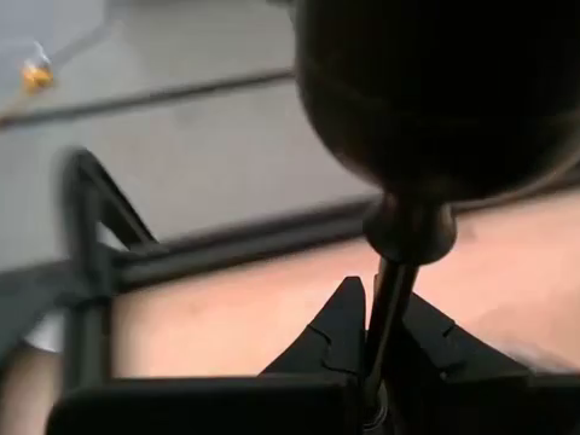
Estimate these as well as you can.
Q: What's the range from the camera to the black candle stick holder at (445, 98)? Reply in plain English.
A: Its depth is about 4.4 cm.
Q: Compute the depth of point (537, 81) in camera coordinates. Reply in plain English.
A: Estimated at 4.1 cm.
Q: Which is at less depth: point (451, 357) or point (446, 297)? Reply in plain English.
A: Point (451, 357), by the look of it.
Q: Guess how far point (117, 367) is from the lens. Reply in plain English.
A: Maybe 20.9 cm.
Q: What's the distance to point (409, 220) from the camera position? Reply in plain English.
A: 5.9 cm from the camera.
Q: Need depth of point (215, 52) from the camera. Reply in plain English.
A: Around 165.9 cm.
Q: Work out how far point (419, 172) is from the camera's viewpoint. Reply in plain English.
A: 5.1 cm.
